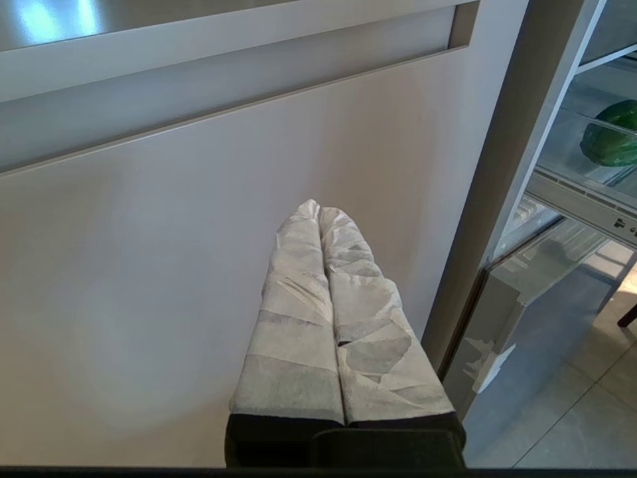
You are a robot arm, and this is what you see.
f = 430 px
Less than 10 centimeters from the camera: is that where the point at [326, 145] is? no
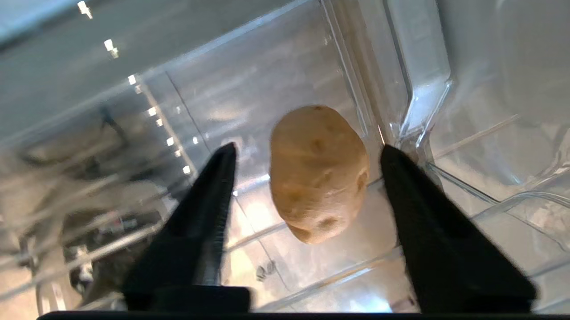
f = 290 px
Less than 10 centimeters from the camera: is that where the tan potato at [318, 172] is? no
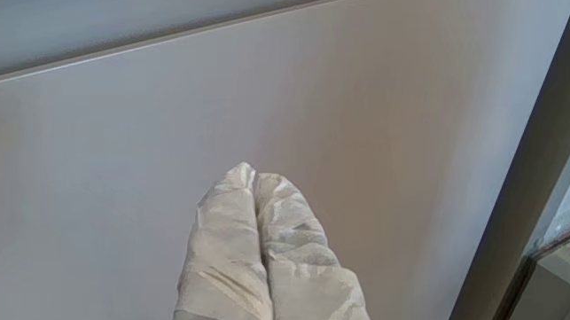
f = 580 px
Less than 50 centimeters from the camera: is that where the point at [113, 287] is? yes
